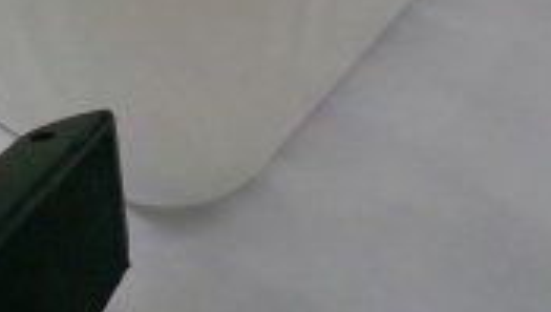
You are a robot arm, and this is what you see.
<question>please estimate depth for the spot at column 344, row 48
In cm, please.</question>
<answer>about 15.9 cm</answer>
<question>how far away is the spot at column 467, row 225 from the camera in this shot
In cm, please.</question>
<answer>about 15.7 cm</answer>
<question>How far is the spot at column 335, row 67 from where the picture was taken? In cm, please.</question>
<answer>about 16.1 cm</answer>
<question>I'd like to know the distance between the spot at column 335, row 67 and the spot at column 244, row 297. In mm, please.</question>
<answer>about 57 mm</answer>
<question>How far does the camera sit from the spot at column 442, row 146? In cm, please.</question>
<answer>about 17.1 cm</answer>
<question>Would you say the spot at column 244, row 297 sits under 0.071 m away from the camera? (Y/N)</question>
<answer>N</answer>
